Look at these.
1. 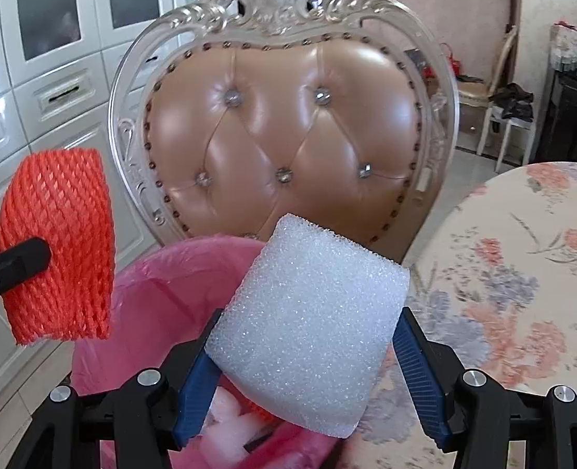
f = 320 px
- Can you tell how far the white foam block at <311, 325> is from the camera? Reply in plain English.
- Somewhere near 9.2 cm.
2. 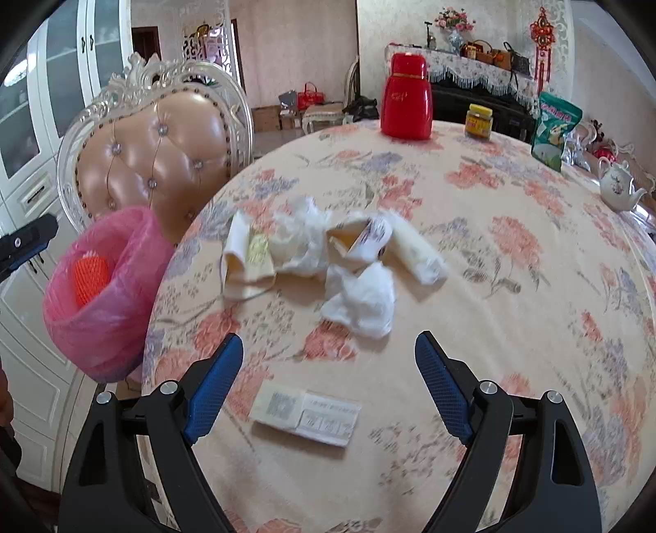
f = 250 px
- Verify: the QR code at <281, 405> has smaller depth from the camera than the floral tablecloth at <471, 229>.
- yep
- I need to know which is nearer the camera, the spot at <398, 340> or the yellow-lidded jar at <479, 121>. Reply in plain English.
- The spot at <398, 340>.
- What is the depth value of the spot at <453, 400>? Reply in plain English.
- It's 7.1 cm away.
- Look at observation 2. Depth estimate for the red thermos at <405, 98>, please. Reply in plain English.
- The red thermos at <405, 98> sits about 48.0 cm away.
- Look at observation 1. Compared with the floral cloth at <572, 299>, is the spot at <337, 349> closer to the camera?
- yep
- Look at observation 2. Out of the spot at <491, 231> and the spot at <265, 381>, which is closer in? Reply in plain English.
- The spot at <265, 381> is in front.
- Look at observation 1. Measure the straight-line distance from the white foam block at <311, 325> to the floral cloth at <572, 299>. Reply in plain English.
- The distance is about 35.5 cm.
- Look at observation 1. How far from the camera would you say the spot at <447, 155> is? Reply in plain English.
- Looks like 44.5 cm.
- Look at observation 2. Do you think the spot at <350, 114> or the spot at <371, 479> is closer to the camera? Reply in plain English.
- The spot at <371, 479> is nearer.
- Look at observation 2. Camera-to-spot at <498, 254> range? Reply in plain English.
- Depth: 25.7 cm.
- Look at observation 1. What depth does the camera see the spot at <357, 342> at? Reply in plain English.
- The depth is 8.6 cm.
